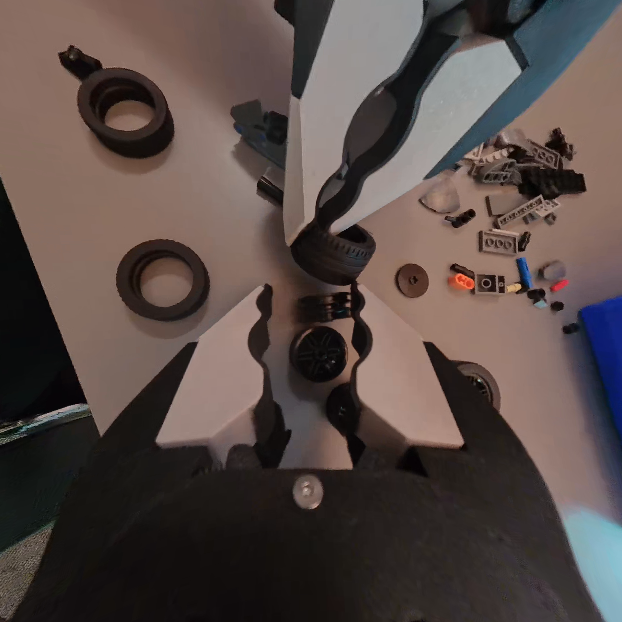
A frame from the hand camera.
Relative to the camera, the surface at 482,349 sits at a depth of 188 mm.
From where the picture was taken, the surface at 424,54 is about 87 mm away.
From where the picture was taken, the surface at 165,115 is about 142 mm away.
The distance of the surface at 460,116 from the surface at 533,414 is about 206 mm.
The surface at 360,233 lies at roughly 145 mm from the camera.
